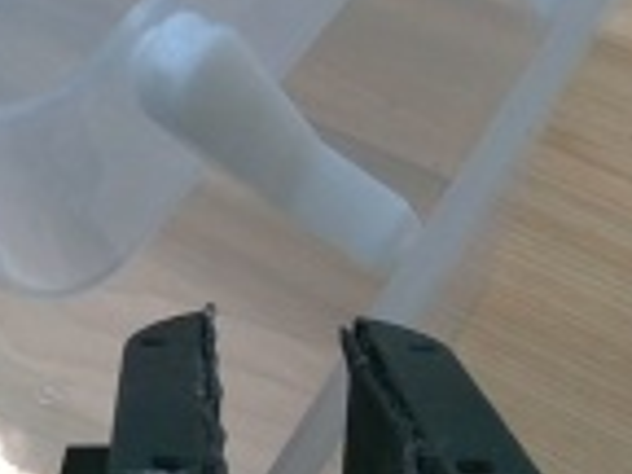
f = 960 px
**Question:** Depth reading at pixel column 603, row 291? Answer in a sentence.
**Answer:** The depth is 24.6 centimetres.

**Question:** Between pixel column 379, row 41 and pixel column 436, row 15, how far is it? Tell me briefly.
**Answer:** Somewhere around 2.1 centimetres.

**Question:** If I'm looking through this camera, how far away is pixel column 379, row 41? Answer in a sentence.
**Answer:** It's about 29.9 centimetres away.

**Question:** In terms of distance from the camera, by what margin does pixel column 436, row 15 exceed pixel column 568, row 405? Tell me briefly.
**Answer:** 8.0 centimetres farther.

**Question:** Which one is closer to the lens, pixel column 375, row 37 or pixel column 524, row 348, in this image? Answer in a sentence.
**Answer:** Pixel column 524, row 348 is closer.

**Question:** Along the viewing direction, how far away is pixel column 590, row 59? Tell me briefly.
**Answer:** Depth: 29.7 centimetres.

